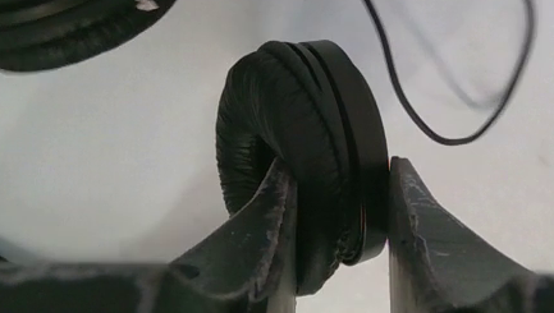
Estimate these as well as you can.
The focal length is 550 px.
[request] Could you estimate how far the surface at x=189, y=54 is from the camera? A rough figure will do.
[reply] Maybe 8 in.
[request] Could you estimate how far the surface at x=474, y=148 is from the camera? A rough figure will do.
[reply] Maybe 9 in.
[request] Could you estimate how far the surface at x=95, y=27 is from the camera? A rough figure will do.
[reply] Maybe 6 in.
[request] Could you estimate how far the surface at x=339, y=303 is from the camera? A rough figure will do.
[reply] Maybe 10 in.
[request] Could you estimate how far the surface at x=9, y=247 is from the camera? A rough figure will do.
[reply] Maybe 10 in.
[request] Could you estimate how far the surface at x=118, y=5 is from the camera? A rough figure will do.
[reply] Maybe 6 in.
